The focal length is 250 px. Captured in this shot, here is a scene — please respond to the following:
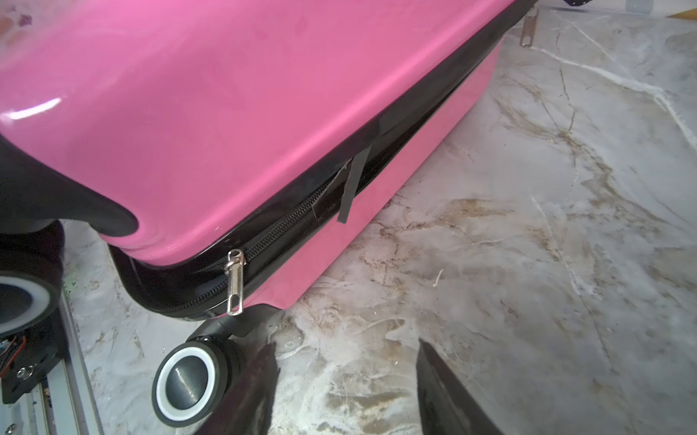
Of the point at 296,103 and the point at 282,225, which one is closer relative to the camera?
the point at 296,103

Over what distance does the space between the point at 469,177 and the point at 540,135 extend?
87 millimetres

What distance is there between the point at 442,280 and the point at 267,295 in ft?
0.502

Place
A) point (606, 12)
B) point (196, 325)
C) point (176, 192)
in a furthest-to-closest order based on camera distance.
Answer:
1. point (606, 12)
2. point (196, 325)
3. point (176, 192)

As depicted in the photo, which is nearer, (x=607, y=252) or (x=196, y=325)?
(x=607, y=252)

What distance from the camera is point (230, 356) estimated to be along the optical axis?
22.2 cm

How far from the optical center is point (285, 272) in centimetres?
19.7

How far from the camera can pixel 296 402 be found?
0.216 m

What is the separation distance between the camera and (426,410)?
0.086 meters

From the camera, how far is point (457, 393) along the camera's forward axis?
70 millimetres

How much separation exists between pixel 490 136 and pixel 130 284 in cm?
34.1

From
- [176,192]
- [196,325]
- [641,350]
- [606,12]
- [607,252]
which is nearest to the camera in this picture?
[176,192]

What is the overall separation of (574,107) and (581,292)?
194mm

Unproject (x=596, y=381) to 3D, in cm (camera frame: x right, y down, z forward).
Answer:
(17.1, 10.6, 17.7)

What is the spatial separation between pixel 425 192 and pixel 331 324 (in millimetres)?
159

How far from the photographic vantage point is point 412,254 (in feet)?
0.811

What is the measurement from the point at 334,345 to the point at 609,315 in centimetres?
21.5

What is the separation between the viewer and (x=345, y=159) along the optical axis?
131 mm

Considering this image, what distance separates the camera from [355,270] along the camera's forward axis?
0.835 feet

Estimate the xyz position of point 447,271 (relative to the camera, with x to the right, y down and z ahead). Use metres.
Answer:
(0.091, 0.046, 0.233)

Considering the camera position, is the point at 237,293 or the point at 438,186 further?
the point at 438,186

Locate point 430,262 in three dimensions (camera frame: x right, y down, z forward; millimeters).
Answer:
(78, 40, 240)

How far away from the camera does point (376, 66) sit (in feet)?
0.373
